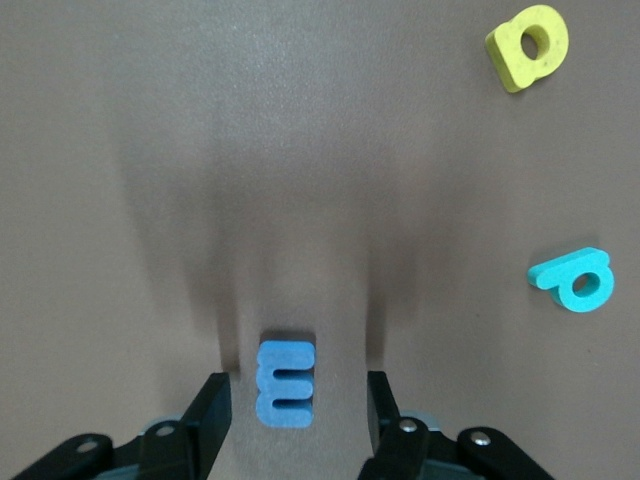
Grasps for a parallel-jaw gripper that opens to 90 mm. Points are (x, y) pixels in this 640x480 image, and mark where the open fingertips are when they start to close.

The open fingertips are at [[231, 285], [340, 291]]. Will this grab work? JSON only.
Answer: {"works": false, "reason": "misses"}

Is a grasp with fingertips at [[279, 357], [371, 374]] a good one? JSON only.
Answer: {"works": false, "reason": "finger_hits_object"}

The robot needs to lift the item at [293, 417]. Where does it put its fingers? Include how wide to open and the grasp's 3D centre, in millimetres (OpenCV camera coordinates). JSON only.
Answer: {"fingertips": [[233, 380], [337, 380]], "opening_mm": 45, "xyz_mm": [-16, 58, 165]}

